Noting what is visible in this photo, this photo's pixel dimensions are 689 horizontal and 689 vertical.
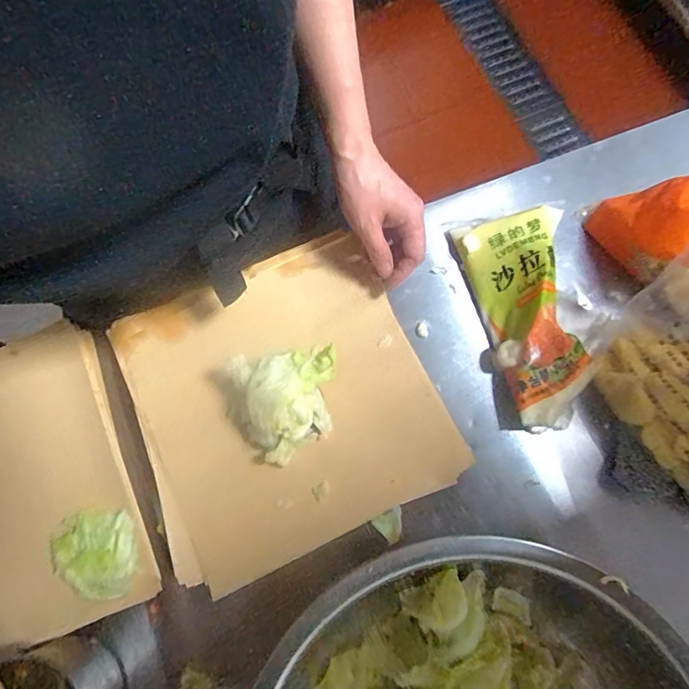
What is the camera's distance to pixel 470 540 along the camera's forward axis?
40.2cm

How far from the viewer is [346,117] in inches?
17.73

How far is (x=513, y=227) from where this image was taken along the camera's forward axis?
54.1 centimetres

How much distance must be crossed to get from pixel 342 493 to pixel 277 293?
0.238 metres

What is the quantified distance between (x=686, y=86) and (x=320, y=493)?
1541mm

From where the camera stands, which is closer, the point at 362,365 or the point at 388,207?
the point at 388,207

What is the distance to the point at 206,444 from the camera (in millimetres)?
519

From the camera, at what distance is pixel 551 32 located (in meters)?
1.537

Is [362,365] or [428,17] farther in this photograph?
[428,17]

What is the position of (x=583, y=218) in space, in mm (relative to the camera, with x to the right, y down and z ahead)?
(300, -159, 596)

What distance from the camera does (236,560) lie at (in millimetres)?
480

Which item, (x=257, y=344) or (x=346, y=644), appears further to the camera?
(x=257, y=344)

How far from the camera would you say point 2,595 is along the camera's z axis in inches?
17.21

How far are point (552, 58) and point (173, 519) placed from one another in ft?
5.769

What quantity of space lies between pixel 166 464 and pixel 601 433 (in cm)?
47.8

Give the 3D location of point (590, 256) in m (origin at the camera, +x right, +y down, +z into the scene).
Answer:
(0.299, -0.107, 0.577)

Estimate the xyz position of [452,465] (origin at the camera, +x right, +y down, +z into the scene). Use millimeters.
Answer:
(112, 126, 495)

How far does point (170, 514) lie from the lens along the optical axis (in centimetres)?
49.0

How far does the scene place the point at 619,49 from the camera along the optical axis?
4.572 feet

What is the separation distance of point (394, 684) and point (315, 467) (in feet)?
0.694

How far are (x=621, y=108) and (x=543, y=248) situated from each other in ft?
3.956
